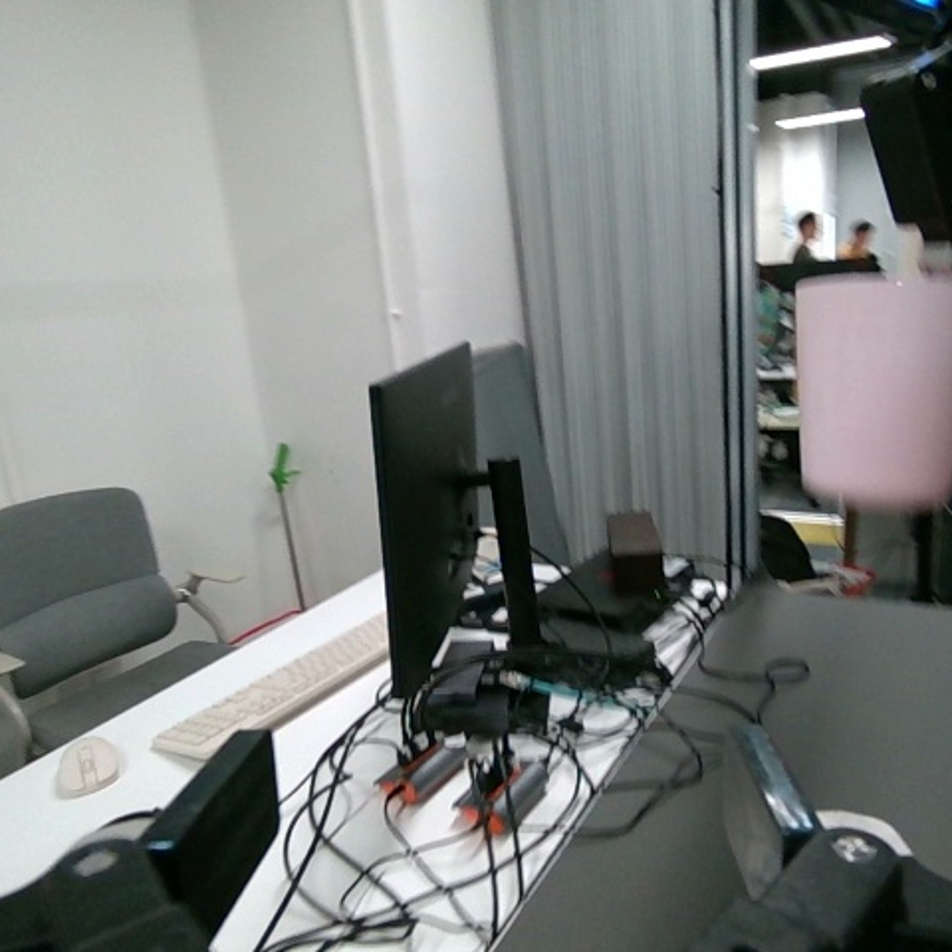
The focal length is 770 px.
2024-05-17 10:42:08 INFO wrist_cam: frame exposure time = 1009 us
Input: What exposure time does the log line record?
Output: 1009 us
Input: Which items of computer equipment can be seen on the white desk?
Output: A monitor, a keyboard, a mouse and lots of cables are on the white desk.
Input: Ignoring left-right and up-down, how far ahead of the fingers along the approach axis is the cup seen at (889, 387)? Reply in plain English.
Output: Close to 16.1 cm.
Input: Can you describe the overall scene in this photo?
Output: This is an office space with adjoining white and dark grey desktops, where a monitor stands among a tangle of cables. An empty chair sits by a pale wall, and a grey curtain hangs behind the desks. Black gripper parts show at the bottom edge, and two people are visible in the distance on the right.
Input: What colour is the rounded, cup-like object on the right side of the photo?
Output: Pale pink
